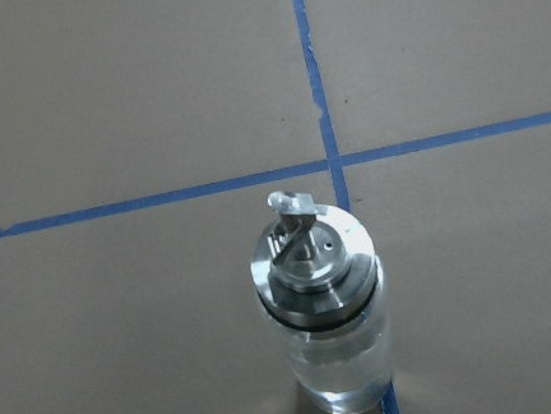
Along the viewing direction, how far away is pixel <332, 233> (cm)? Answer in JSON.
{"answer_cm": 23.7}
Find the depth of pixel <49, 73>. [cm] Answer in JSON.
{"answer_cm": 55.7}
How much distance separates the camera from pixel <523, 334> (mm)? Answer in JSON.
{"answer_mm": 372}
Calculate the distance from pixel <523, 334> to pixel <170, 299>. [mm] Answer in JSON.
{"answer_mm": 242}
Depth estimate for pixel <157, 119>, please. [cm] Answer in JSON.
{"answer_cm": 51.1}
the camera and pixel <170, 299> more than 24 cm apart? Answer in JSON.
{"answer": true}
